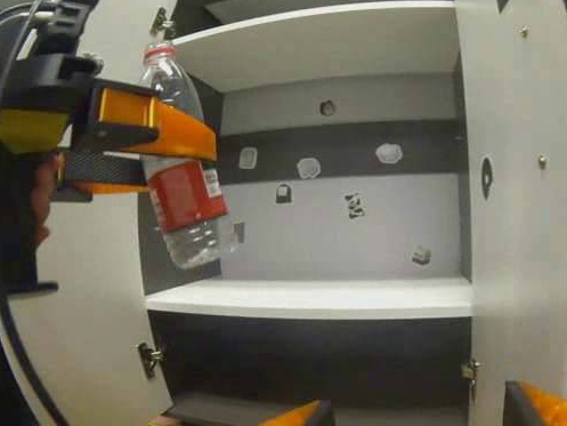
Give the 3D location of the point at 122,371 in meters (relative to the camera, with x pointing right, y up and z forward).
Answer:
(-0.249, -0.235, 0.439)

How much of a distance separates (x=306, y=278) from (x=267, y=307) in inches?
10.77

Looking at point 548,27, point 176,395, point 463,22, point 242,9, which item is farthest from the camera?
point 242,9

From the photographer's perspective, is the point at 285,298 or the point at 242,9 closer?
the point at 285,298

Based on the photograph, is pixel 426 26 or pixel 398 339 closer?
pixel 426 26

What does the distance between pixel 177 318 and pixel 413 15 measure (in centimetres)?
65.5

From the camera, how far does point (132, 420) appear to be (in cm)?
42.1

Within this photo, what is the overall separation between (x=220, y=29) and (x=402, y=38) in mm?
287

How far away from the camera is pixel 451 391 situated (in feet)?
1.609

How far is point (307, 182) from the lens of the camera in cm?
72.5

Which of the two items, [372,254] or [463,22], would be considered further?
[372,254]

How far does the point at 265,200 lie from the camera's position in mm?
755

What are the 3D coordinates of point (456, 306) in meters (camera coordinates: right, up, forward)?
(0.195, -0.123, 0.369)

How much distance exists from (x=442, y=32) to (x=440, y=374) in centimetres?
67.9

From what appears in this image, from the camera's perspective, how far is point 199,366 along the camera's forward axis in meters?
0.634

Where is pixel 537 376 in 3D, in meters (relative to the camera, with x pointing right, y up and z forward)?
(0.141, -0.109, 0.152)

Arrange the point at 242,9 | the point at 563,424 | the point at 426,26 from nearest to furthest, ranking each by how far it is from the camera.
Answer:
the point at 563,424, the point at 426,26, the point at 242,9

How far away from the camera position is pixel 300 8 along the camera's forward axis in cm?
65.7

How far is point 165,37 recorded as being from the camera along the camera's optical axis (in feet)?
1.793

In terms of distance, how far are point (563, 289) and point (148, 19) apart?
66.0cm

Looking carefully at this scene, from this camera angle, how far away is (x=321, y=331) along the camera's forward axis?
0.744m

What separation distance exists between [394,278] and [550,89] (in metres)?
0.563

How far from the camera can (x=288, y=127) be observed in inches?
29.23
